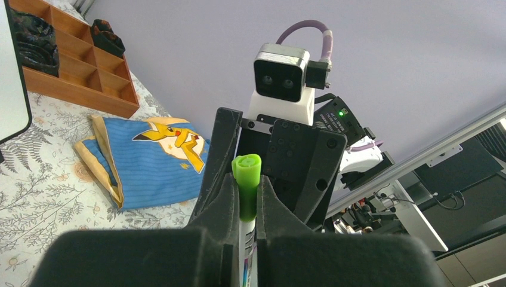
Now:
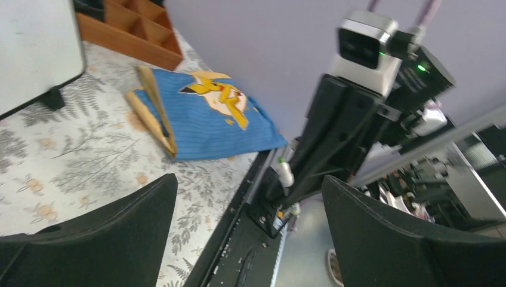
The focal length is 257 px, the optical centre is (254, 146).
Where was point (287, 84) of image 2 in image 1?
hidden
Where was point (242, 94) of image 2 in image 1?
[200, 137]
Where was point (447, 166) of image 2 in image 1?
[393, 201]
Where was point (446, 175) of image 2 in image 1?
[393, 209]
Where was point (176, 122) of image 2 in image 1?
[126, 171]
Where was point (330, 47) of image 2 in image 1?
hidden
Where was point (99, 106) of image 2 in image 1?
[43, 159]
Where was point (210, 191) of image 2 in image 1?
hidden
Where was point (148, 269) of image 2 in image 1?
on the gripper
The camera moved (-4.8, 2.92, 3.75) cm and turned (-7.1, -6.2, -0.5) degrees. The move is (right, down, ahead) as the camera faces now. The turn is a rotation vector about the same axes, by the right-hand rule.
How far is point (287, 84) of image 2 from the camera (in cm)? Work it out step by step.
In image 1: hidden, so can't triangulate
Depth by eye ≈ 81.5 cm
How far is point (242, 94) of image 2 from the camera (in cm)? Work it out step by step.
In image 1: (200, 137)
Lens distortion: small
With the camera's turn undone = (200, 137) rotated by (7.1, 6.2, 0.5) degrees = (228, 105)
Disparity in x = 228 - 242 = -14 px
Pixels from centre = 228 - 254 = -26 px
Depth = (focal length · move right - pixels from centre · move ahead) / disparity = (257 · (-4.8) - (-26) · 3.75) / (-14) = (-1233.6 - (-97.5)) / (-14) = -1136.1 / (-14) = 81.1 cm
